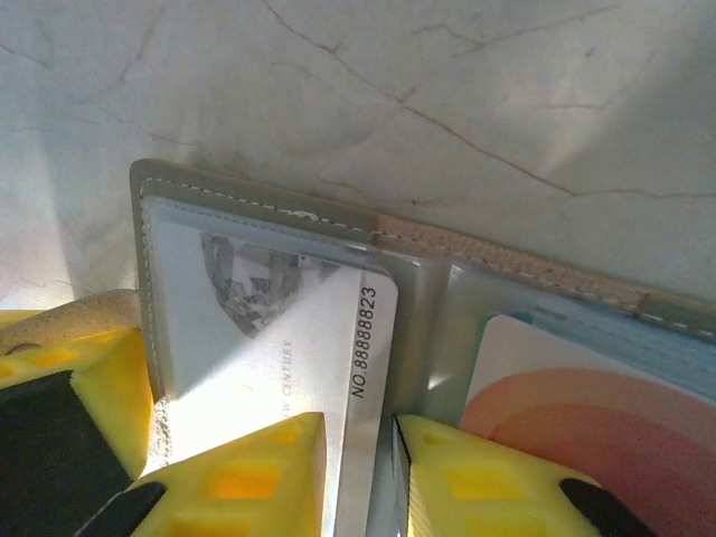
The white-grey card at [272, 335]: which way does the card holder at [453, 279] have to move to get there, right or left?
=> left
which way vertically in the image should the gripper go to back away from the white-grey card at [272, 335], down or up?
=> down
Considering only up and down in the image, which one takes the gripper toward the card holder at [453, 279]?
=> up
